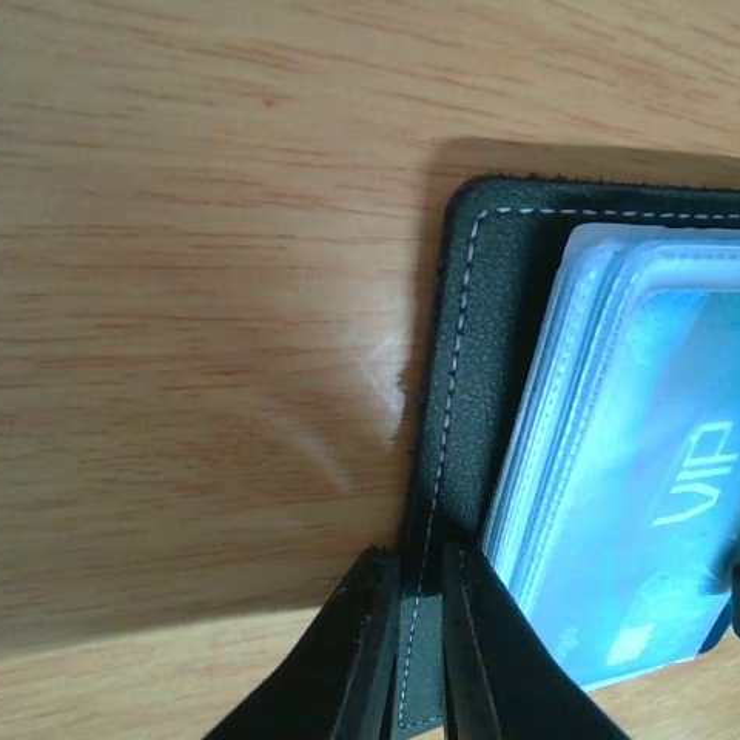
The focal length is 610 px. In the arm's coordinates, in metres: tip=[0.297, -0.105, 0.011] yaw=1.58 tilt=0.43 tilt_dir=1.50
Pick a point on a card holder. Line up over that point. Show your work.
Card holder: pixel (509, 224)
Going straight down, the gripper lands at: (421, 578)
Offset right in the picture ≈ 0.010 m
Offset up in the picture ≈ 0.056 m
Picture right, in the arm's axes = (cos(yaw), sin(yaw)) = (cos(1.58), sin(1.58)) = (-0.009, 1.000)
Picture up, in the arm's axes = (-sin(yaw), cos(yaw)) = (-1.000, -0.009)
Move = offset right × picture right + offset up × picture up = 0.010 × (-0.009, 1.000) + 0.056 × (-1.000, -0.009) = (-0.056, 0.009) m
Target = tip + move = (0.297, -0.105) + (-0.056, 0.009) = (0.241, -0.096) m
Length of the move = √((-0.056)² + 0.009²) = 0.057 m
Lined up before moving (within 0.02 m)? 0.057 ≥ 0.02, so no
